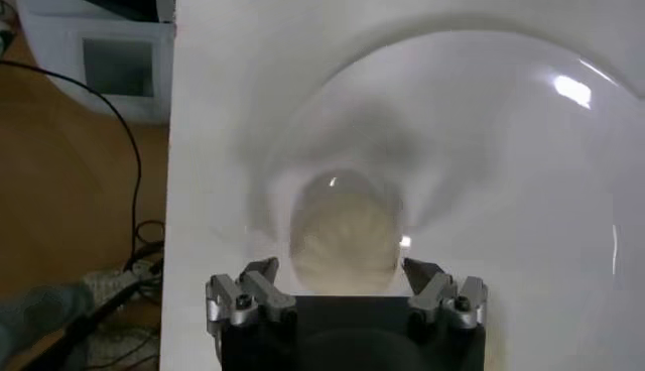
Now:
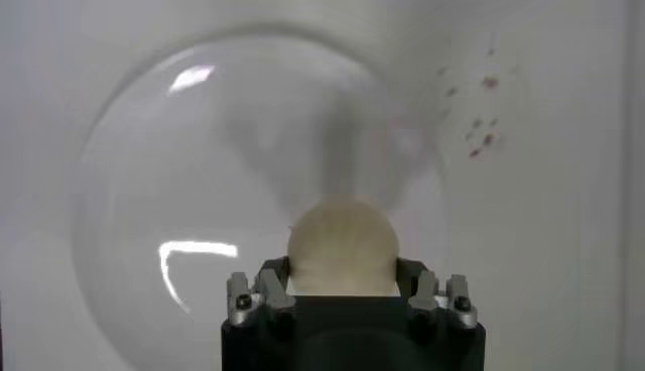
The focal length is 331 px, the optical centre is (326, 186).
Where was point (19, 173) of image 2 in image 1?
[191, 168]
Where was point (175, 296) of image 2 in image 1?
hidden
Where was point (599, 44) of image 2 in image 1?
out of view
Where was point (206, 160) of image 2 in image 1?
[390, 173]
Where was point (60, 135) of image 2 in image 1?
[236, 130]
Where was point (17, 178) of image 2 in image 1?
[189, 174]
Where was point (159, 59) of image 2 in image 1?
[350, 51]
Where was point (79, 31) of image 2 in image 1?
[267, 16]
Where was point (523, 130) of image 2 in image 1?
out of view
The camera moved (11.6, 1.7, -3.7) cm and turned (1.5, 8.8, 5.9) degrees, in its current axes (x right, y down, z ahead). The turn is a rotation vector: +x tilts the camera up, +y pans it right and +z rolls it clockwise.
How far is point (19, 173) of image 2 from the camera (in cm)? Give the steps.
Same point in image 1: (191, 168)
Lens distortion: small
With the camera's turn undone = (191, 168) rotated by (-1.5, -8.8, -5.9) degrees = (127, 193)
Parallax in x = 127 - 19 = 108 px
Pixels from centre = 127 - 326 = -199 px
Depth = (focal length × move right - pixels from centre × move ahead) / parallax = (331 × 11.6 - (-199) × (-3.7)) / 108 = (3839.6 - 736.3) / 108 = 3103.3 / 108 = 28.7 cm
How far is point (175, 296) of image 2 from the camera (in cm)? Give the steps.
Same point in image 1: hidden, so can't triangulate
Depth by eye ≈ 29.8 cm
